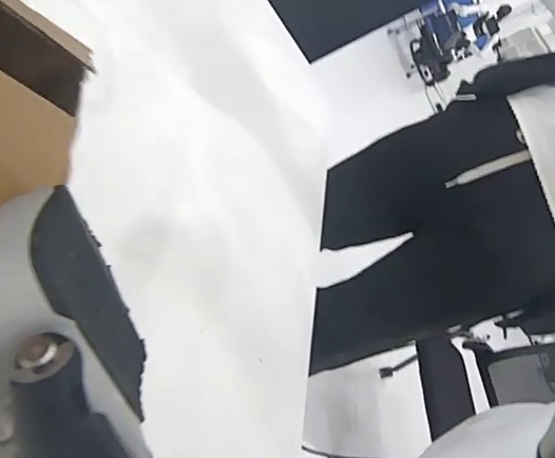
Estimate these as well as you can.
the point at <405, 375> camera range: 2.35 m
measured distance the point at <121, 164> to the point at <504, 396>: 1.91 m
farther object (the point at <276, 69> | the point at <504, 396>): the point at <504, 396>
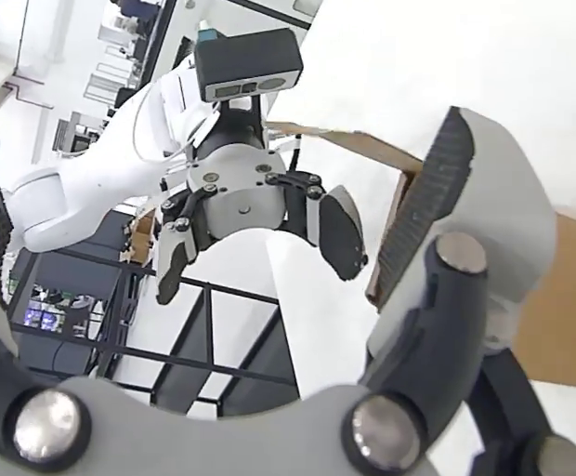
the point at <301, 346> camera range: 0.52 m
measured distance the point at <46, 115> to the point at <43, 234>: 6.59 m
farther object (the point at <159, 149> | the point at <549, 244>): the point at <159, 149>
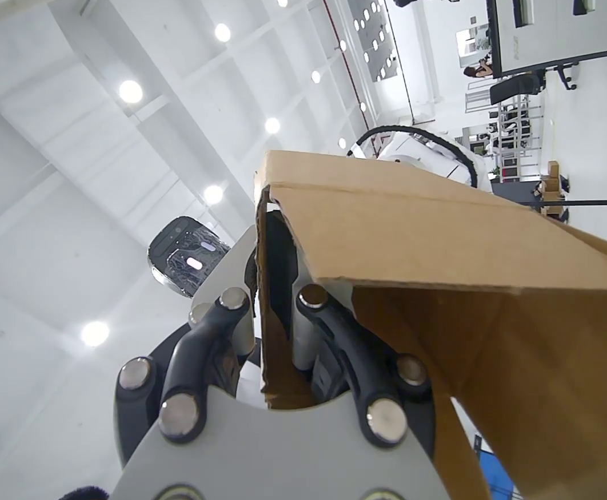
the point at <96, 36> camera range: 2.91 m
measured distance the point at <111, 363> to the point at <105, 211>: 1.75 m
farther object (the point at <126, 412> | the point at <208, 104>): the point at <208, 104>
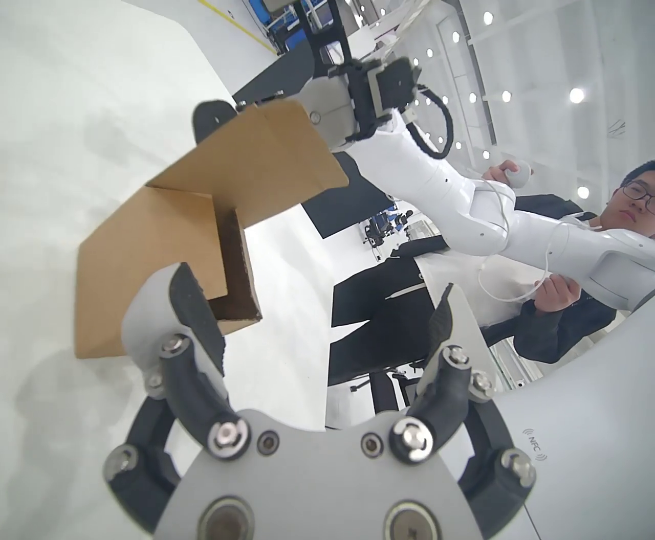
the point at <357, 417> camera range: 2.01 m
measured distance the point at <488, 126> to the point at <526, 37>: 1.68 m
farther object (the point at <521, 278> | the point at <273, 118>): the point at <521, 278>
